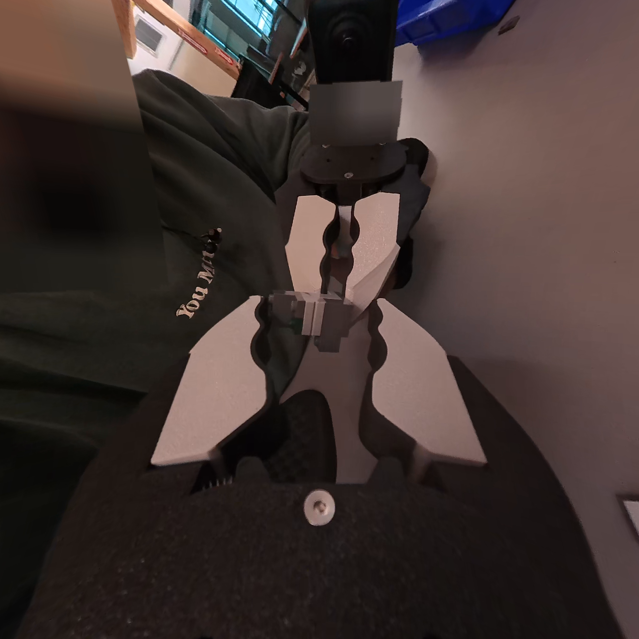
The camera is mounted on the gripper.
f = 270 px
Distance of the spot at pixel column 448, row 269 from the lens, in centimeters? 22.2 centimeters
Where along the depth axis is the spot at pixel column 613, row 61, counting from the camera, in centimeters? 17.0 centimeters
Of the spot at pixel column 382, row 164 and the spot at pixel column 315, row 540, which has the smaller depth? the spot at pixel column 315, row 540
